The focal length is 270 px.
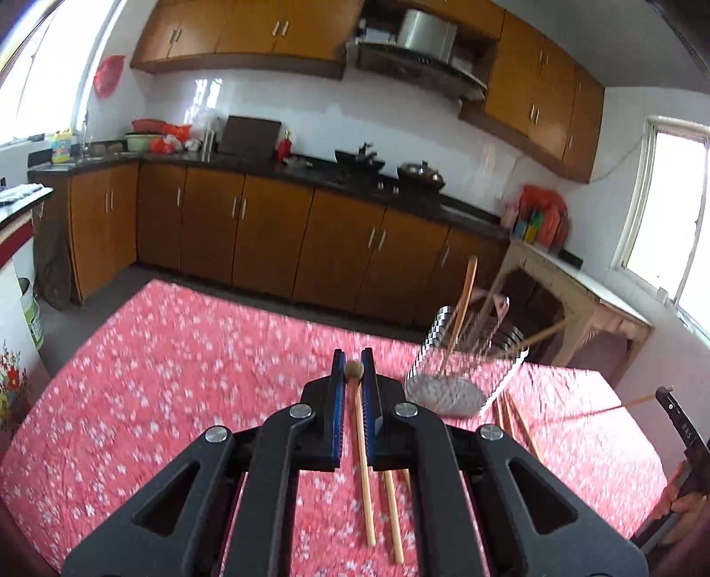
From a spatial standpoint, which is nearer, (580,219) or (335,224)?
(335,224)

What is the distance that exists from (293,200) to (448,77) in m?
1.172

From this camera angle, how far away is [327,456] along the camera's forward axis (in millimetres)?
64

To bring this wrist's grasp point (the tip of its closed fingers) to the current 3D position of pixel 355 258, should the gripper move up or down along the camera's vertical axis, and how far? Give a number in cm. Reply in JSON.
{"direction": "up", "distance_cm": 19.5}

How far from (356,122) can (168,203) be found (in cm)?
132.9

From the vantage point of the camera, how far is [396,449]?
6.6 cm

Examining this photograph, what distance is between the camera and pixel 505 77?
1.152 meters

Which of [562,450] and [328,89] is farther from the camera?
[328,89]

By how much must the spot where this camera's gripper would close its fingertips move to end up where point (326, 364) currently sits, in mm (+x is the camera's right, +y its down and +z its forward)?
(-40, 76, 257)

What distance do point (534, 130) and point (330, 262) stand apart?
1636 mm

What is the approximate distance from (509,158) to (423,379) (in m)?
2.121

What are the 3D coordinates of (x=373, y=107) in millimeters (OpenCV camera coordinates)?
(135, -1252, 1598)

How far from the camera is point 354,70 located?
1.467m

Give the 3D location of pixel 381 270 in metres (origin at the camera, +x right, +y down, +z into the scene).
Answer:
(0.152, -0.098, 1.534)

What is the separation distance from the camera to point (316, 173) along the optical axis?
1.491 m

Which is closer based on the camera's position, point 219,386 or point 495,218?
point 219,386

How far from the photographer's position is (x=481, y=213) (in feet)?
6.349

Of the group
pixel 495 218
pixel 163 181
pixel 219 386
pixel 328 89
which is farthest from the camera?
pixel 495 218

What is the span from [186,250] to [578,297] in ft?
6.661

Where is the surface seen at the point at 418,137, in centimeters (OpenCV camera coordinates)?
(45.6, -107.0, 169.5)

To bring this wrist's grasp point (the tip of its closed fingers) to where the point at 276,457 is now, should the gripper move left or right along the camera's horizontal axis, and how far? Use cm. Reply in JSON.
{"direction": "left", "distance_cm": 1.9}

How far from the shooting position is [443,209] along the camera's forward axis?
166.1 centimetres

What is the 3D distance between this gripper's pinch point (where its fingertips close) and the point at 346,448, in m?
0.201

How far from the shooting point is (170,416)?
0.226m

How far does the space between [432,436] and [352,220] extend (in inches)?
54.56

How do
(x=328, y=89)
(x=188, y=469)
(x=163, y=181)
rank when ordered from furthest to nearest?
(x=328, y=89) > (x=163, y=181) > (x=188, y=469)

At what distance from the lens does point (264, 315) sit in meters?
0.445
